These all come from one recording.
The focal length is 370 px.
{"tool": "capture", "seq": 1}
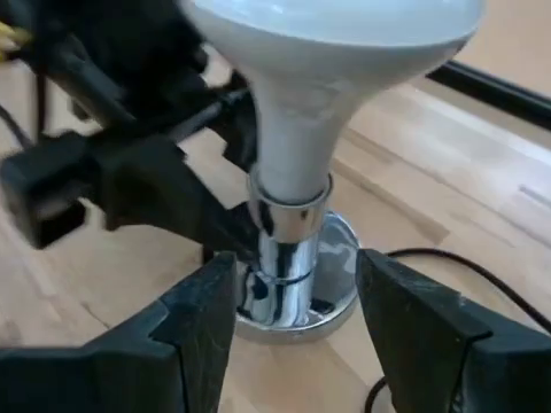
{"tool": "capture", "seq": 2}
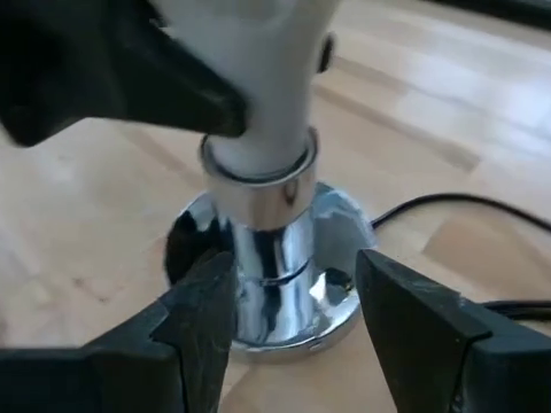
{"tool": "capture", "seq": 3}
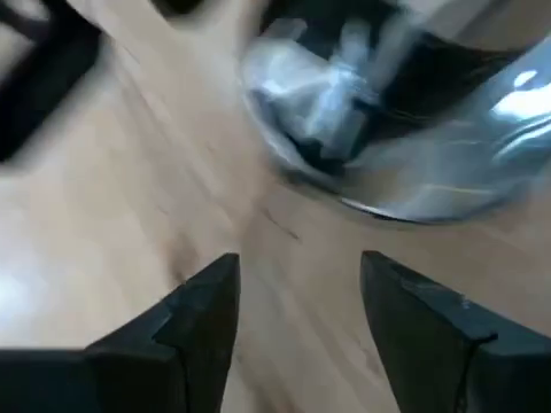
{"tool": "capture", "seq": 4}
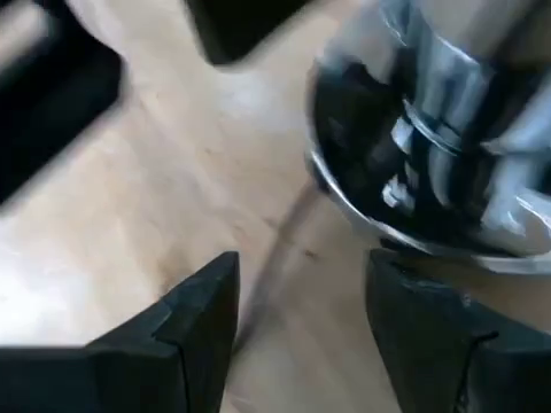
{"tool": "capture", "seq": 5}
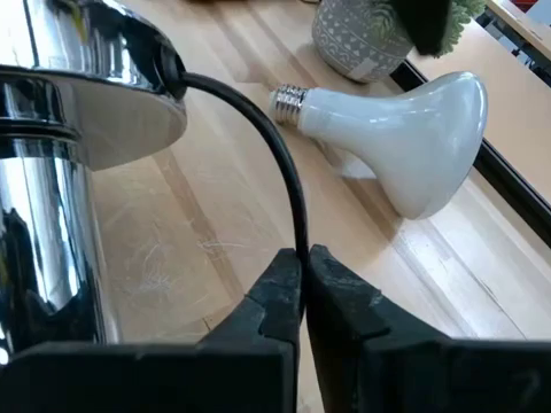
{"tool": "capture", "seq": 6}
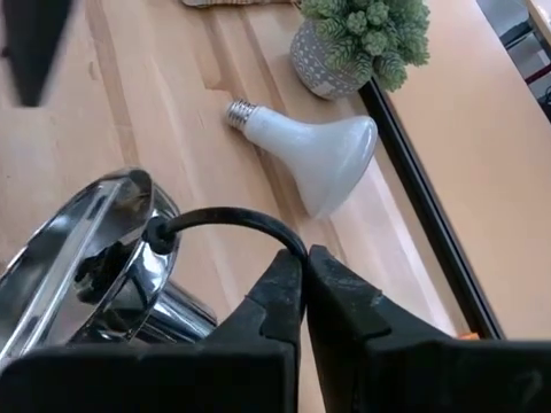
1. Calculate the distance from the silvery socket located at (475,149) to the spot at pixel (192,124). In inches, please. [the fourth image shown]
4.8
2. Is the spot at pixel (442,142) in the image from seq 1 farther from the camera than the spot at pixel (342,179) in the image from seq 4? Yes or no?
yes
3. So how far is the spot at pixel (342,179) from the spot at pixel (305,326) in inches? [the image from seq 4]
1.8
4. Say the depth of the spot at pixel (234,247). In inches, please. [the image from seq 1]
7.0
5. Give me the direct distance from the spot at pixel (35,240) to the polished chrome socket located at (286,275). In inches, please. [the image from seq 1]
4.6
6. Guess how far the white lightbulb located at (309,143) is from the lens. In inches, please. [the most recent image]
11.6
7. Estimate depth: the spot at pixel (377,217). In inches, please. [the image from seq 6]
15.7
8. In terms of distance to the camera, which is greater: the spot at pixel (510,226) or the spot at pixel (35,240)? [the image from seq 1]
spot at pixel (510,226)
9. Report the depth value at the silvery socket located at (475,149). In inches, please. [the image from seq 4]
3.7
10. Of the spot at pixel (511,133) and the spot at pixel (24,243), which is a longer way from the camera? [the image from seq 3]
spot at pixel (24,243)
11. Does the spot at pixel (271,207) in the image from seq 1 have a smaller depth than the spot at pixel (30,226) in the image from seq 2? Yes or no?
yes
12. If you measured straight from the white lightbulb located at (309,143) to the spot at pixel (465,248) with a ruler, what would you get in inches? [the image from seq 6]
12.0
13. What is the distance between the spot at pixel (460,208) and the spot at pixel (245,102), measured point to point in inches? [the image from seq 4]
4.1
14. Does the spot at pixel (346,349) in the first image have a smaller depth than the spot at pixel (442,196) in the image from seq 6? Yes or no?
yes
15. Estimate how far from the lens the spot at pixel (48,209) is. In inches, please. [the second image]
8.6
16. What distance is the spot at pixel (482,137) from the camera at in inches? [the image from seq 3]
5.3
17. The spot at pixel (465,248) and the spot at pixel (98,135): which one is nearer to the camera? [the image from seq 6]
spot at pixel (98,135)
